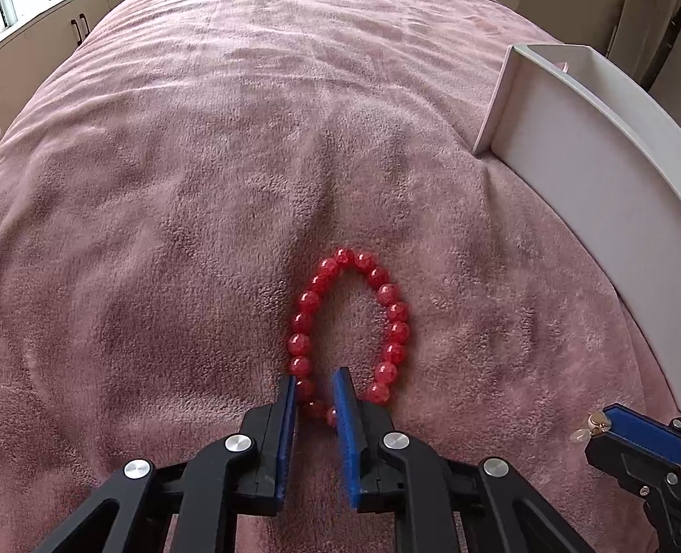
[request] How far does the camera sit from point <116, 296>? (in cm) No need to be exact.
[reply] 12cm
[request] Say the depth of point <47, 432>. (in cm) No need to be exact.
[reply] 9cm
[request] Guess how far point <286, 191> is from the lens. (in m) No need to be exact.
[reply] 0.16m
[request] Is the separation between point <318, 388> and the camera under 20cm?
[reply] yes
